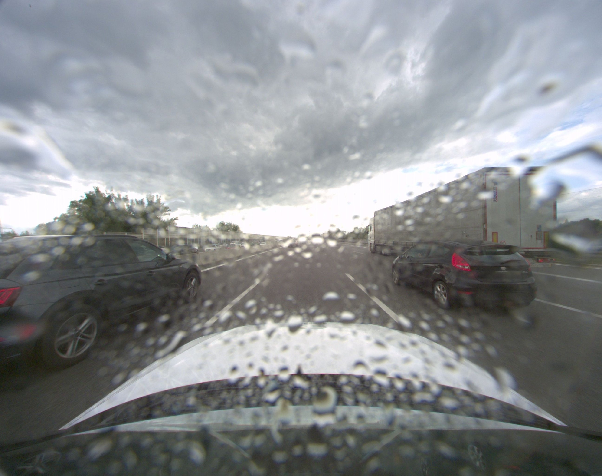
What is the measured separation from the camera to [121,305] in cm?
351

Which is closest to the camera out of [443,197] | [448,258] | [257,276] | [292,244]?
[448,258]

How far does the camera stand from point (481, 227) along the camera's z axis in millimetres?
8307

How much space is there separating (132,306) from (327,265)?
10700 mm

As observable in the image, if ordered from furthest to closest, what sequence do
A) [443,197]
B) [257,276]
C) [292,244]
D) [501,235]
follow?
[292,244]
[443,197]
[257,276]
[501,235]

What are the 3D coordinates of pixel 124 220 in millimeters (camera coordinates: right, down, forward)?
(-57411, -5119, 71411)

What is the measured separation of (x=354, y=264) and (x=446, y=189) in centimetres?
591

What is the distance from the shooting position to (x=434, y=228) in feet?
37.7

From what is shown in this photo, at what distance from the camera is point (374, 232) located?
72.1ft

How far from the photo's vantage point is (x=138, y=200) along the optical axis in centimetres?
7949

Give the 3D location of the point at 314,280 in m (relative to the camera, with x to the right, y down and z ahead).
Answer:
(0.33, 1.63, 8.39)

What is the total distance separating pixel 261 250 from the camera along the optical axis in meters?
32.1

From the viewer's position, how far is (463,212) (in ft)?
30.6

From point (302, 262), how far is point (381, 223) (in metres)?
8.66

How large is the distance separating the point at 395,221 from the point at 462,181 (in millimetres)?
7582

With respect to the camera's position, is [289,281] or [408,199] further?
[408,199]

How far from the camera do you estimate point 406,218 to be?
48.8 feet

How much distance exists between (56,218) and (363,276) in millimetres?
111650

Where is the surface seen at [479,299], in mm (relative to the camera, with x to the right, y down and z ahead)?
(2887, 1031, 3740)

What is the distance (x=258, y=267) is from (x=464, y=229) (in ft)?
33.2

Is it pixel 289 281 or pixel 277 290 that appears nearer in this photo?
pixel 277 290

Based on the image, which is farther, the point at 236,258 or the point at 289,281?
the point at 236,258

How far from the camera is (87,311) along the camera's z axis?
301 centimetres
